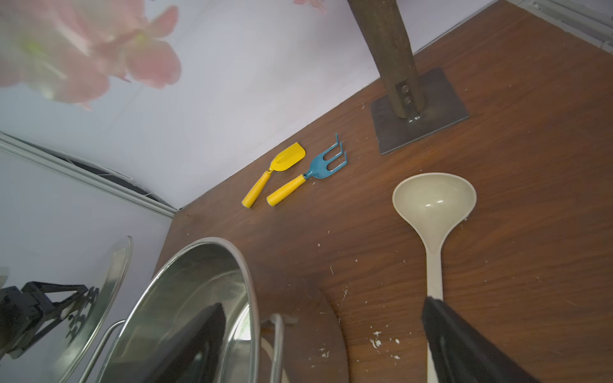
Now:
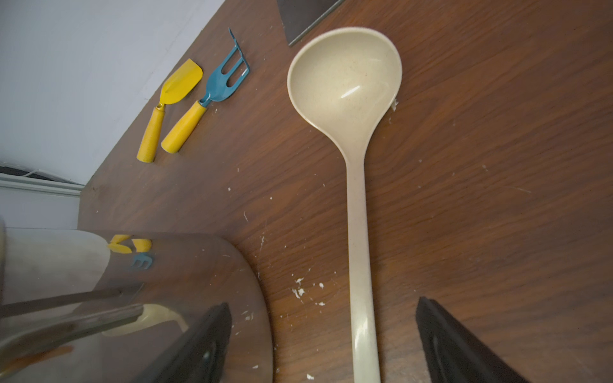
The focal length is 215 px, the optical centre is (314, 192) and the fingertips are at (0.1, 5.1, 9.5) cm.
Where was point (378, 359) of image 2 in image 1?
out of view
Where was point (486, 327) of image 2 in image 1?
out of view
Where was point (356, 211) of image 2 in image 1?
[434, 288]
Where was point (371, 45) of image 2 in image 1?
[456, 182]
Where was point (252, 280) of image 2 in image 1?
[335, 323]
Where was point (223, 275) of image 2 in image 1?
[304, 312]
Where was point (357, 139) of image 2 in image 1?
[436, 235]
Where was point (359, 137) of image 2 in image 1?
[437, 233]
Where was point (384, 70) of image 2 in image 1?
[462, 196]
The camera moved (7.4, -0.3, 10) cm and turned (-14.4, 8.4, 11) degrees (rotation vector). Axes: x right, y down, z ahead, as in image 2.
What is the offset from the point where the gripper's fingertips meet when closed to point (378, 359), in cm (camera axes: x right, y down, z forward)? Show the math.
Same point in image 1: out of view, so can't triangulate
Estimated depth ≈ 16.0 cm
Right of the camera ≈ 4.7 cm
Down from the camera ≈ 11.6 cm
Offset = (right, down, depth) − fingertips = (4.7, 11.6, 16.0) − (0.1, 5.1, 9.5) = (4.6, 6.5, 6.5) cm
Would closing now pinch that exact spot? no
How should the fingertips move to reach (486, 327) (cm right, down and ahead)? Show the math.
Same point in image 1: out of view, so can't triangulate
Estimated depth ≈ 13.6 cm
Right of the camera ≈ 10.9 cm
Down from the camera ≈ 8.0 cm
Offset = (right, down, depth) − fingertips = (10.9, 8.0, 13.6) − (0.1, 5.1, 9.5) = (10.8, 2.9, 4.1) cm
Would closing now pinch that exact spot? no
